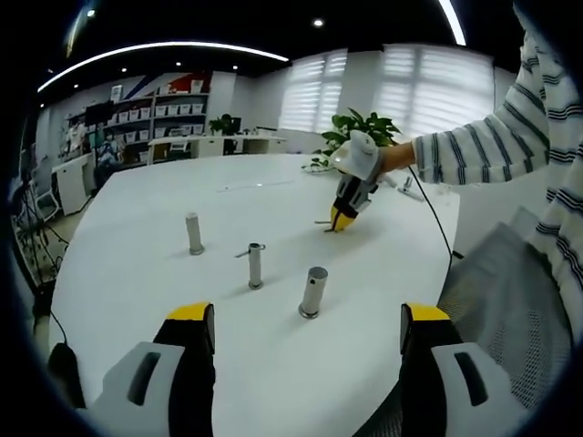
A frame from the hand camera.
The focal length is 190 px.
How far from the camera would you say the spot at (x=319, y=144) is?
10.9 ft
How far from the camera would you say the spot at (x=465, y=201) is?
5.4 ft
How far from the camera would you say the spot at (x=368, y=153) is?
0.9 ft
